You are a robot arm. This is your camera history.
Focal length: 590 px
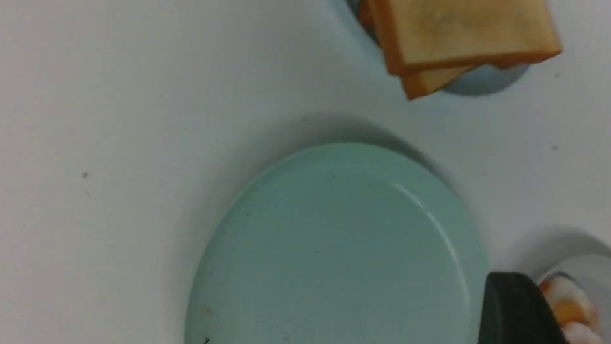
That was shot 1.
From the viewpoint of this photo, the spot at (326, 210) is 32.2 centimetres away.
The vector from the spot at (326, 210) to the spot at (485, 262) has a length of 10.8 centimetres.
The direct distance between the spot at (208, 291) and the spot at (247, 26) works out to 14.4 centimetres.
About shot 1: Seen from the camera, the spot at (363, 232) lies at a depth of 33.1 centimetres.
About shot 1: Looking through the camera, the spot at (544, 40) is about 33.3 centimetres away.
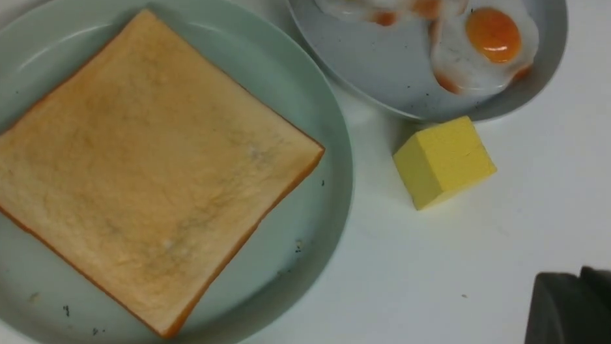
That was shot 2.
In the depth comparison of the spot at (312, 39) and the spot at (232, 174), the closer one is the spot at (232, 174).
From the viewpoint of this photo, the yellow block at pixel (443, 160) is 29.6 centimetres away.
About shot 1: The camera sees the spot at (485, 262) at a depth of 35.2 centimetres.
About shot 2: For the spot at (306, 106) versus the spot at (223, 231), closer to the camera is the spot at (223, 231).
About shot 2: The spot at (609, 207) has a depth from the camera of 35.1 centimetres.
